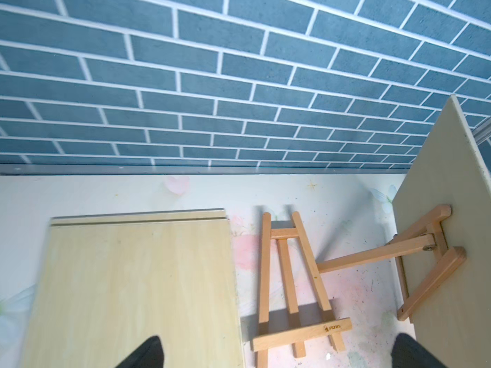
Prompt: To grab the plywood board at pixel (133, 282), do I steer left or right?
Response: Measured against the claw, the plywood board at pixel (133, 282) lies left.

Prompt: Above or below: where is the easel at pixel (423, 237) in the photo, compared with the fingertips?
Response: The easel at pixel (423, 237) appears above the fingertips in the photo.

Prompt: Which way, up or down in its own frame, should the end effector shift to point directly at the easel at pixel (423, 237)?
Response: In the gripper's frame, pointing straight at the easel at pixel (423, 237) requires the gripper to move down.

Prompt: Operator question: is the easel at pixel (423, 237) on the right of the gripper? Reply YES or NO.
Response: YES

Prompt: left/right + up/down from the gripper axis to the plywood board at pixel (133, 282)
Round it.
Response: To center the plywood board at pixel (133, 282) on the tool axis, the gripper moves 25 centimetres left and 20 centimetres down.

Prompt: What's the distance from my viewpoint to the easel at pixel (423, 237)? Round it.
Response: Relative to the camera, the easel at pixel (423, 237) sits at a depth of 38 centimetres.

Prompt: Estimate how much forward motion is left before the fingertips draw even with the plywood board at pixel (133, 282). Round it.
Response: Depth-wise, along the approach, the plywood board at pixel (133, 282) lies in front of the fingers by 24 centimetres.

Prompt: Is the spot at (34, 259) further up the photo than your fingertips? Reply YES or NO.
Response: YES.

